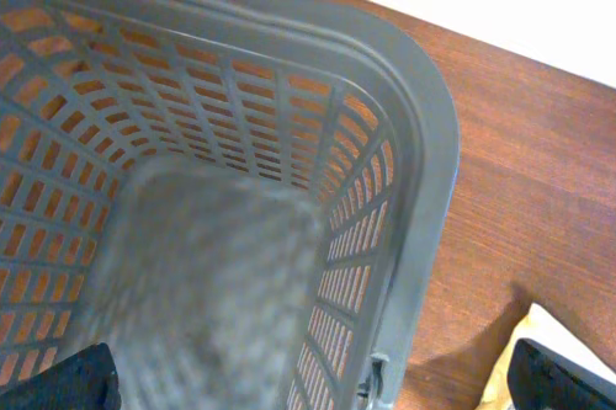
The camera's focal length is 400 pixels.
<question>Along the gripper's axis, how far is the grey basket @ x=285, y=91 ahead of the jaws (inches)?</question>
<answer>7.2</answer>
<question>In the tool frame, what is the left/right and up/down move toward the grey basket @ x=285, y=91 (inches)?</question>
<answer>0.7 to the left and 1.4 up</answer>
